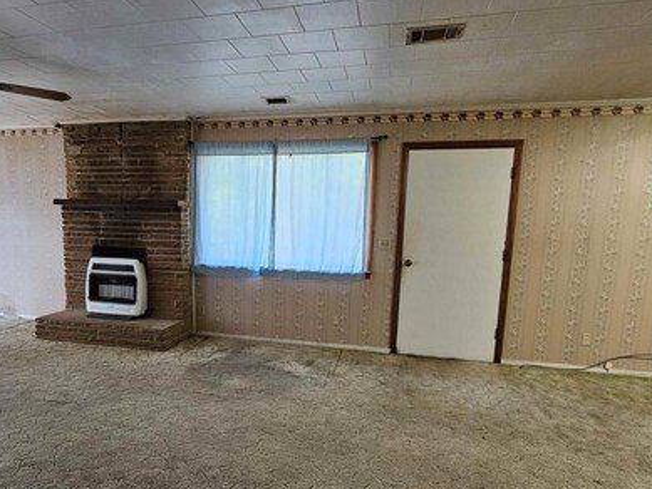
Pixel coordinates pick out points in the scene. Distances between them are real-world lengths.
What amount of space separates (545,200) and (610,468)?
2.42 meters

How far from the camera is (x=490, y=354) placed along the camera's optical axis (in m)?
4.64

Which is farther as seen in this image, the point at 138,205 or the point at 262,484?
the point at 138,205

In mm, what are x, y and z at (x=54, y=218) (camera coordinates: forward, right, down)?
(5377, -3285, -307)

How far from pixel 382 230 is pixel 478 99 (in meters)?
1.36

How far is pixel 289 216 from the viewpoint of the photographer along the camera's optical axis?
190 inches

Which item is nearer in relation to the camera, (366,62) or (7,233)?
(366,62)

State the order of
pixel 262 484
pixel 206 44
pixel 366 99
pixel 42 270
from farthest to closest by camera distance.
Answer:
pixel 42 270 > pixel 366 99 > pixel 206 44 > pixel 262 484

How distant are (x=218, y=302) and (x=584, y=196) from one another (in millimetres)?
3589

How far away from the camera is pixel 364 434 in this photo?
116 inches

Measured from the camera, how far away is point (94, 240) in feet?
16.8

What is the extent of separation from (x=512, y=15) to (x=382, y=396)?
8.38 feet

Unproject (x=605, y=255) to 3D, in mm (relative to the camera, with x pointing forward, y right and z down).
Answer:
(4456, 2378, 129)

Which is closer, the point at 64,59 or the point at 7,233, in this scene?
the point at 64,59

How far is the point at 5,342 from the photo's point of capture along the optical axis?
14.6 ft

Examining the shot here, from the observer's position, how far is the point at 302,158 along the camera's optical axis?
4.77 meters

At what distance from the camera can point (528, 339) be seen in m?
4.59

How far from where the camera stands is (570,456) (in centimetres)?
287

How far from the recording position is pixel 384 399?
3558 millimetres

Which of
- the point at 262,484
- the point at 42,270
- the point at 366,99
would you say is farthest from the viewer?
the point at 42,270

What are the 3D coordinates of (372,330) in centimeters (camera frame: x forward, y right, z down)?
(482, 45, 89)

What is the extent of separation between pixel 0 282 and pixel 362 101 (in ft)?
16.3

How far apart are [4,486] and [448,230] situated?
3960 millimetres
